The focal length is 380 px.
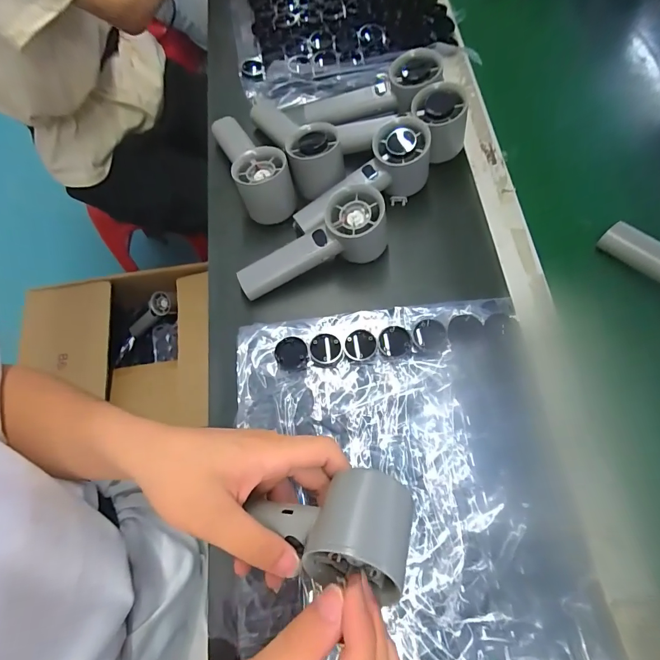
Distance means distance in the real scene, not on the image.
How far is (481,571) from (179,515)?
0.226 meters

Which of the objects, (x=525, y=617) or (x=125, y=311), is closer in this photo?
(x=525, y=617)

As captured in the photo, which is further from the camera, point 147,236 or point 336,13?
point 147,236

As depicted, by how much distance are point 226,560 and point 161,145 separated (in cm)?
73.4

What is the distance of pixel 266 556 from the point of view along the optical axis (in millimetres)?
222

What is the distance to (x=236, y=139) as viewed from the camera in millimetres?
467

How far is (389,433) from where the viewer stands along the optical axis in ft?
1.074

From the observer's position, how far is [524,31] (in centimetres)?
67.8

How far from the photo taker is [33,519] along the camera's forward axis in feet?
0.775

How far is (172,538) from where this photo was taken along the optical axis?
39.2 cm

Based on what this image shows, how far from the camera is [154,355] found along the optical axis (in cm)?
93.2

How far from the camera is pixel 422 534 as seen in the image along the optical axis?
0.291 meters

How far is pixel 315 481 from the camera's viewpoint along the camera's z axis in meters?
0.260

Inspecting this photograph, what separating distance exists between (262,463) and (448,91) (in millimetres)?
412

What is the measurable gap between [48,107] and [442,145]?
0.665 meters

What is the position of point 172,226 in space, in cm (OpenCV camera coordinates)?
(-33.3, -21.3, 81.5)

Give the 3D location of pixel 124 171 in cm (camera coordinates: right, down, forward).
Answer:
(-39.1, -29.7, 73.8)

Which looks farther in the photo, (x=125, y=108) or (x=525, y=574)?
(x=125, y=108)

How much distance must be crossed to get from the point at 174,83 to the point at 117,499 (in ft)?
2.750

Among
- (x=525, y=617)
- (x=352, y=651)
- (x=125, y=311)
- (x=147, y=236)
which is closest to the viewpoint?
(x=352, y=651)

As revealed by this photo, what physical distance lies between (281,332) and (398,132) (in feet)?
0.763

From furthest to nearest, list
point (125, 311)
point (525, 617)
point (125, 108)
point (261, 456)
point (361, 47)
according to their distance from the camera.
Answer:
point (125, 311) → point (125, 108) → point (361, 47) → point (525, 617) → point (261, 456)

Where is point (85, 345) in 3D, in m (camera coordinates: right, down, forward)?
(-0.601, 0.042, 0.931)
